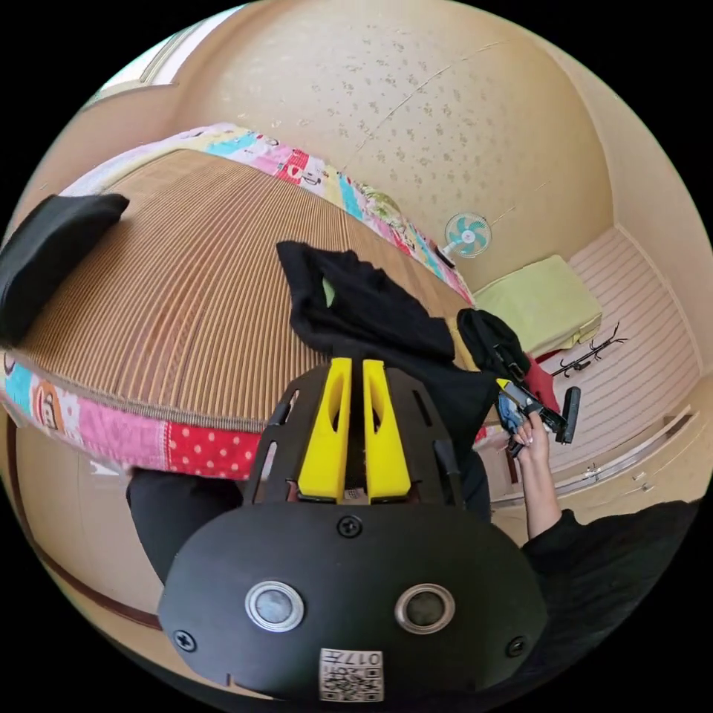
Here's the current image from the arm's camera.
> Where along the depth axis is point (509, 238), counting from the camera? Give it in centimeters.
185.2 cm
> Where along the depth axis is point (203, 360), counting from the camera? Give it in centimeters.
25.7 cm
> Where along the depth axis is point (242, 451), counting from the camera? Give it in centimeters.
25.2 cm
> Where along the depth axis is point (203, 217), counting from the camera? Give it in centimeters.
35.3 cm
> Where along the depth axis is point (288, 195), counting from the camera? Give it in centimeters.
63.1 cm
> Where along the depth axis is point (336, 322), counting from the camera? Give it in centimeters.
41.3 cm
